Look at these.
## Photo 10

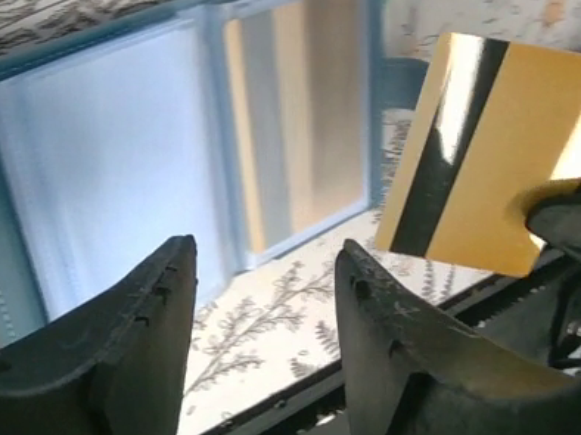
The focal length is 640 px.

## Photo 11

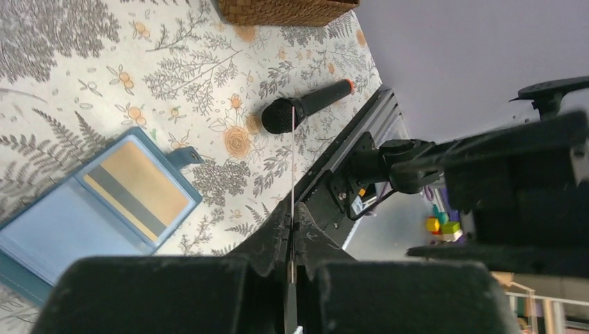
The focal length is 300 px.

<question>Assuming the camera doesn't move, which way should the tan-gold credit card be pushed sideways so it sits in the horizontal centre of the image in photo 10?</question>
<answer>Left.</answer>
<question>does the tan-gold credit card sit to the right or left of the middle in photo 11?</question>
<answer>Left.</answer>
